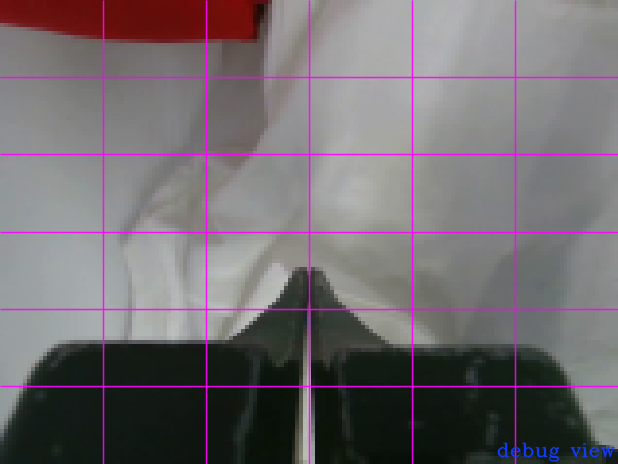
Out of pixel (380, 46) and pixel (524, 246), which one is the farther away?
pixel (524, 246)
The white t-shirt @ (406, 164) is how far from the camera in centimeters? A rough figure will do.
17 cm
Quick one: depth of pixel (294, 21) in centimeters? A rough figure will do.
15 cm
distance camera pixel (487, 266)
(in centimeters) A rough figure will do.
18 cm
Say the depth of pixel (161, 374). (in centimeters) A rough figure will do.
3 cm
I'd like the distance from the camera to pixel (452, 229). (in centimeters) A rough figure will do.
18 cm
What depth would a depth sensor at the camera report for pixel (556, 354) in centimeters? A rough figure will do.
20 cm
